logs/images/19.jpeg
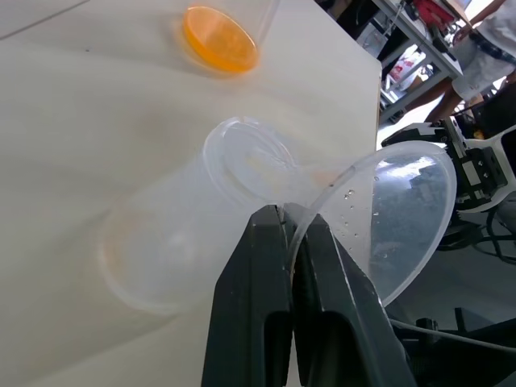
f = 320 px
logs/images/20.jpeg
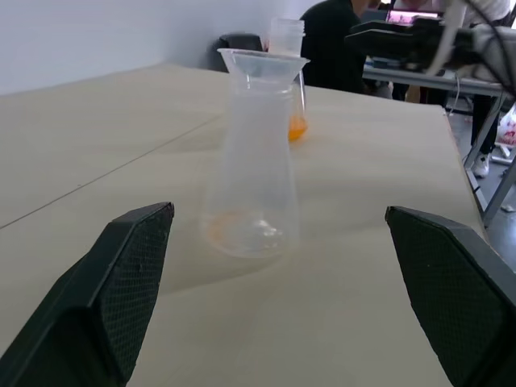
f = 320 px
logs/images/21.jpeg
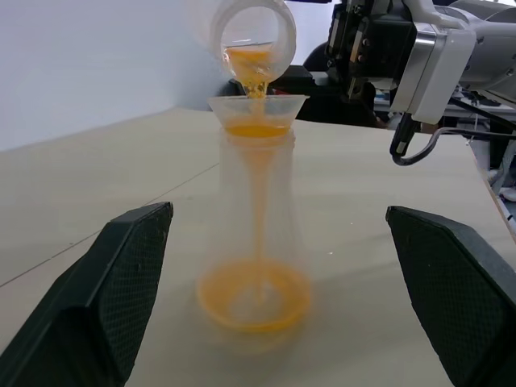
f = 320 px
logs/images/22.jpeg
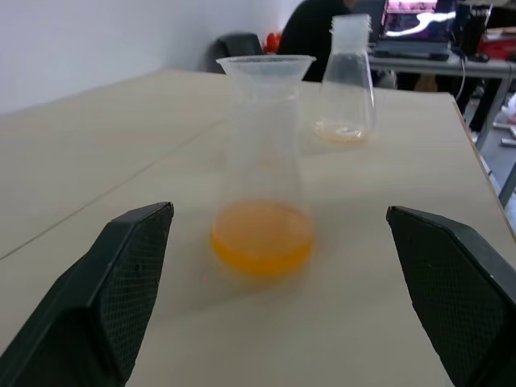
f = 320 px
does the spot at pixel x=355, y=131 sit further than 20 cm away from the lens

yes

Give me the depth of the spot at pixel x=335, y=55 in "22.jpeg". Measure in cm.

approx. 40.4 cm

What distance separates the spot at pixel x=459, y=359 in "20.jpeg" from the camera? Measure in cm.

approx. 6.6 cm

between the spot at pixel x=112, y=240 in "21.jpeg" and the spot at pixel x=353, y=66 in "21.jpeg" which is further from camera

the spot at pixel x=353, y=66 in "21.jpeg"

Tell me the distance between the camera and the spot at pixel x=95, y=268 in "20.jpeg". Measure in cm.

approx. 6.2 cm

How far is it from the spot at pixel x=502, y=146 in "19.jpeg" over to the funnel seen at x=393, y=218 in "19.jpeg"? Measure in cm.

approx. 22.5 cm

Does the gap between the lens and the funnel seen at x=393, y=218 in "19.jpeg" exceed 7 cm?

yes

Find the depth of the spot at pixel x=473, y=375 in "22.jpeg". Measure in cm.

approx. 6.4 cm

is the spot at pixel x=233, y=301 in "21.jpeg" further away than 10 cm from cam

yes

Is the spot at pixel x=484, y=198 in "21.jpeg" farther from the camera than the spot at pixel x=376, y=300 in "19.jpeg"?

yes

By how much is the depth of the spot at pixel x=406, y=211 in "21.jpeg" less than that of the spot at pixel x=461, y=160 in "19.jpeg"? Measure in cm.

19.6 cm

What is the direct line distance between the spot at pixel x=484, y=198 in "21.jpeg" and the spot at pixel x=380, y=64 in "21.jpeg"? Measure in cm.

approx. 34.3 cm

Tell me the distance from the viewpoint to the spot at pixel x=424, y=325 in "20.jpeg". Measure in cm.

approx. 7.8 cm

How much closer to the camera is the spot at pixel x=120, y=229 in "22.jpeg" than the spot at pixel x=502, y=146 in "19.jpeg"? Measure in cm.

20.4 cm

